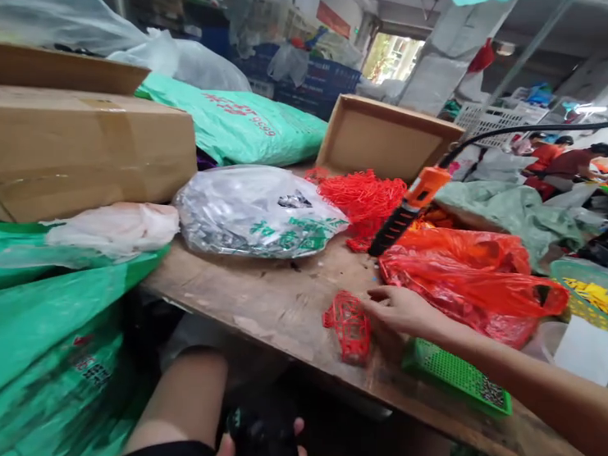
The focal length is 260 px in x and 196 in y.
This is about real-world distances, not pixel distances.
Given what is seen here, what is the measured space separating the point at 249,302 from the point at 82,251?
0.904ft

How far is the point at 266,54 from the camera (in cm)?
224.0

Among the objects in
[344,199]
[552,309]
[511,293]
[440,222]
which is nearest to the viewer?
[552,309]

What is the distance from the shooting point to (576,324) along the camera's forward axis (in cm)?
40.2

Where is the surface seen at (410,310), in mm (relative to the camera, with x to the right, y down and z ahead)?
(136, 139, 322)

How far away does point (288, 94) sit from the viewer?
94.69 inches

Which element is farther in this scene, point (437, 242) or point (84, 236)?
point (437, 242)

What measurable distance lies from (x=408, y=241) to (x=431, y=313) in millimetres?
264

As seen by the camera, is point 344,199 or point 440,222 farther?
point 440,222

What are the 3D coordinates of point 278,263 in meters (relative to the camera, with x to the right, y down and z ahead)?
(-0.046, 0.089, 0.501)

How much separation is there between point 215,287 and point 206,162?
16.00 inches

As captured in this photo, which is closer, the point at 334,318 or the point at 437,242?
the point at 334,318

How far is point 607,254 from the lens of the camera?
2.587 ft

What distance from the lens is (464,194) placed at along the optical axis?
2.141ft

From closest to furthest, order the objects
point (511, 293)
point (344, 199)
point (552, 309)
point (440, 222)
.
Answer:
point (552, 309) → point (511, 293) → point (344, 199) → point (440, 222)

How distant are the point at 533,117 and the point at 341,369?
6.113m

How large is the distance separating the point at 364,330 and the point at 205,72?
45.28 inches

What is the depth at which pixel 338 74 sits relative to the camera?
225.4 centimetres

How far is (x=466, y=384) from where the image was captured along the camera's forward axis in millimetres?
343

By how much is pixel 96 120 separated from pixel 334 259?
18.96 inches

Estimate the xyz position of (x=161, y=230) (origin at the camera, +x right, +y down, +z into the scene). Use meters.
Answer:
(-0.226, 0.006, 0.445)

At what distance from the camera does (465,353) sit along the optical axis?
10.57 inches

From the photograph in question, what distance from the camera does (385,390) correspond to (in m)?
0.332
